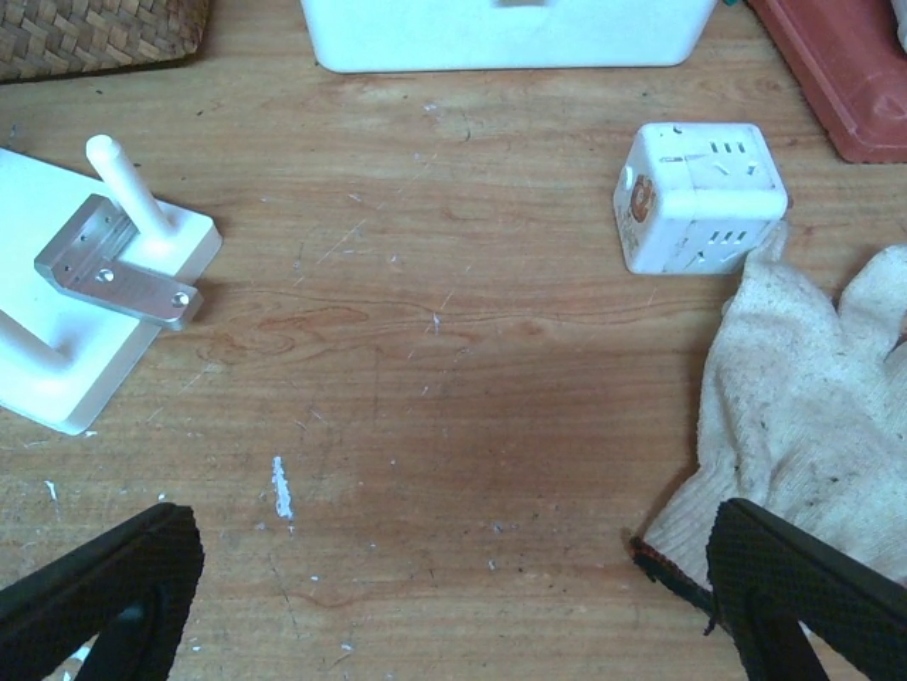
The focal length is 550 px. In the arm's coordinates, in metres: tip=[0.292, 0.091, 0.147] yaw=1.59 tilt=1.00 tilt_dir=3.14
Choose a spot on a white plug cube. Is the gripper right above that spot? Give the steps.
White plug cube: pixel (703, 199)
Going straight down, the gripper lands at: (447, 601)
Gap right in the picture ≈ 0.111 m
Gap up in the picture ≈ 0.154 m
Picture right, in the arm's axes = (cos(yaw), sin(yaw)) = (cos(1.59), sin(1.59)) = (-0.019, 1.000)
Picture up, in the arm's axes = (-sin(yaw), cos(yaw)) = (-1.000, -0.019)
Move = gap right · picture right + gap up · picture up = 0.111 · (-0.019, 1.000) + 0.154 · (-1.000, -0.019) = (-0.156, 0.108) m
Goal = tip + move = (0.292, 0.091) + (-0.156, 0.108) = (0.136, 0.199) m
Distance to move = √((-0.156)² + 0.108²) = 0.190 m
Lined up (within 0.02 m)? 0.190 ≥ 0.02, so no
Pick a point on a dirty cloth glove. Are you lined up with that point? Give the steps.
Dirty cloth glove: pixel (809, 396)
Going straight down, the gripper lands at: (447, 601)
Gap right in the picture ≈ 0.159 m
Gap up in the picture ≈ 0.080 m
Picture right, in the arm's axes = (cos(yaw), sin(yaw)) = (cos(1.59), sin(1.59)) = (-0.019, 1.000)
Picture up, in the arm's axes = (-sin(yaw), cos(yaw)) = (-1.000, -0.019)
Move = gap right · picture right + gap up · picture up = 0.159 · (-0.019, 1.000) + 0.080 · (-1.000, -0.019) = (-0.083, 0.157) m
Goal = tip + move = (0.292, 0.091) + (-0.083, 0.157) = (0.209, 0.248) m
Distance to move = √((-0.083)² + 0.157²) = 0.178 m
Lined up (within 0.02 m)? 0.178 ≥ 0.02, so no
